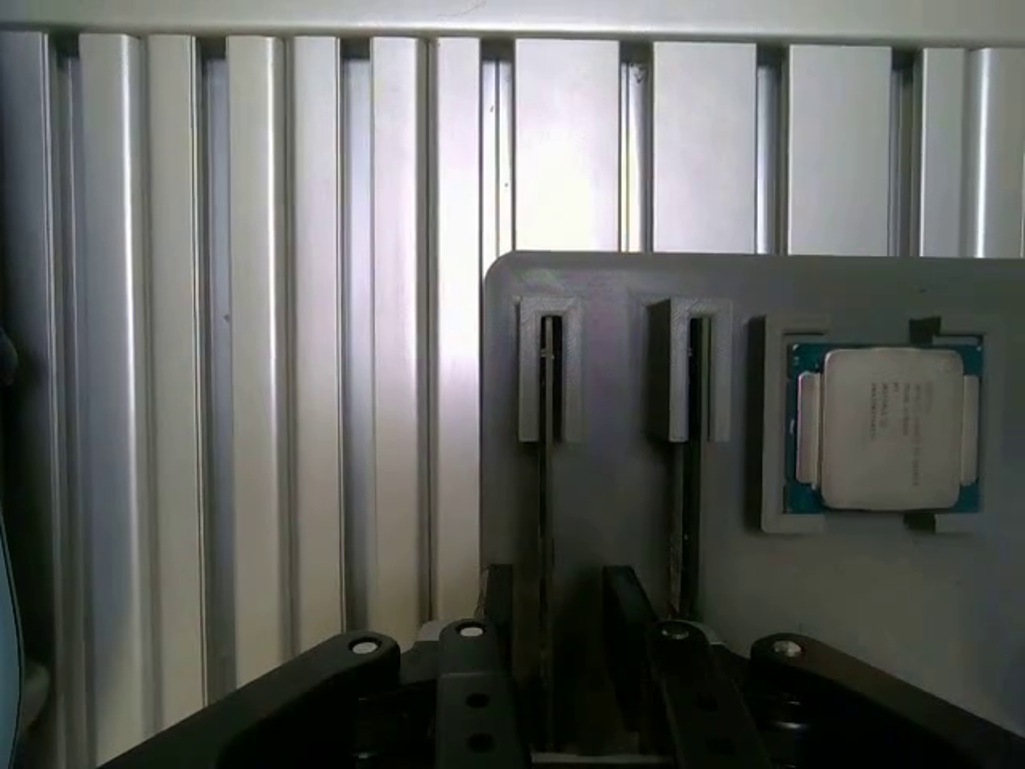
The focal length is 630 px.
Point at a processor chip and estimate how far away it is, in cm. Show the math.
Position in the image: (888, 428)
Edges: (791, 428), (976, 428)
Apparent size = 976 − 791 = 185 px
Physical size ≈ 5.0 cm
Depth = focal length × physical size / apparent size = 630 × 5.0 / 185 = 17.0 cm
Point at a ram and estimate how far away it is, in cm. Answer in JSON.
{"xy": [548, 467], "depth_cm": 16.2}
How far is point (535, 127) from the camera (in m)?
0.177
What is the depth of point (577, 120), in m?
0.177
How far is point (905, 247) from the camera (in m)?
0.184
